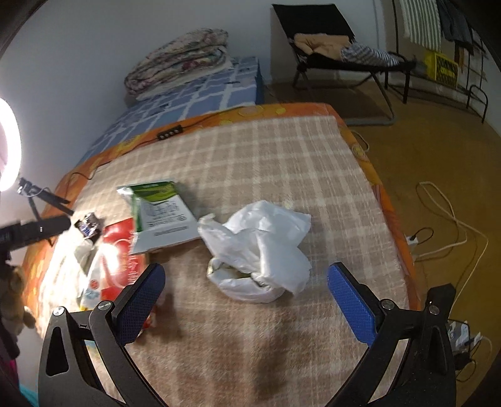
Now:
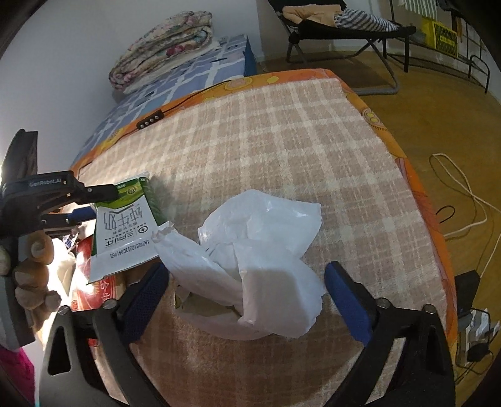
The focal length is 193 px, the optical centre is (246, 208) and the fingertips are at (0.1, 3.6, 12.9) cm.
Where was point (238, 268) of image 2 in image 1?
[258, 244]
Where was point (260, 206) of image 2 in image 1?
[268, 212]
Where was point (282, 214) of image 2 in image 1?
[284, 218]
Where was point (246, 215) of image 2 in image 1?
[260, 216]
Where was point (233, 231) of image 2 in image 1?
[252, 226]
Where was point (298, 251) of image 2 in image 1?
[295, 242]
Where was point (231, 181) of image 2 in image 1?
[245, 194]
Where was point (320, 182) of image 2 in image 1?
[311, 199]
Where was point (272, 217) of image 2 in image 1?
[277, 219]
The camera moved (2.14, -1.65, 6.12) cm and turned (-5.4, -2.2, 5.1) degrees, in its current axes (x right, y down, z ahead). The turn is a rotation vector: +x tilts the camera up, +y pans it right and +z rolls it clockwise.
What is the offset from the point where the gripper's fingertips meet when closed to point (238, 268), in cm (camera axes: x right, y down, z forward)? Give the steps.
Same point in image 1: (258, 244)
Lens distortion: small
With the camera's turn undone = (258, 244) rotated by (5.4, 2.2, -5.1) degrees = (268, 224)
Parallax in y = 224 - 268 = -44 px
Pixels from centre = 224 - 208 = 16 px
Depth = (focal length * move down - pixels from centre * move ahead) / parallax = (193 * (-1.65) - 16 * 6.12) / (-44) = (-318.45 - 97.92) / (-44) = -416.37 / (-44) = 9.5 cm
Right of the camera = (x - centre x) * depth / focal length = (238 - 246) * 9.5 / 193 = -0.4 cm
Down from the camera = (y - centre y) * depth / focal length = (268 - 208) * 9.5 / 193 = 3.0 cm
Offset = (right, down, depth) - fingertips = (-0.4, 3.0, 9.5) - (0.1, 3.6, 12.9) = (-0.5, -0.6, -3.4) cm
Between the fingers? maybe
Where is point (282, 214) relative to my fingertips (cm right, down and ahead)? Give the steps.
Same point in image 1: (284, 218)
Lens distortion: small
With the camera's turn undone = (284, 218) rotated by (5.4, 2.2, -5.1) degrees = (292, 196)
Parallax in y = 196 - 214 = -18 px
Pixels from centre = 196 - 208 = -12 px
Depth = (focal length * move down - pixels from centre * move ahead) / parallax = (193 * (-1.65) - (-12) * 6.12) / (-18) = (-318.45 - (-73.44)) / (-18) = -245.01 / (-18) = 13.6 cm
Right of the camera = (x - centre x) * depth / focal length = (282 - 246) * 13.6 / 193 = 2.5 cm
Down from the camera = (y - centre y) * depth / focal length = (214 - 208) * 13.6 / 193 = 0.4 cm
Offset = (right, down, depth) - fingertips = (2.5, 0.4, 13.6) - (0.1, 3.6, 12.9) = (2.4, -3.2, 0.7) cm
Between the fingers? no
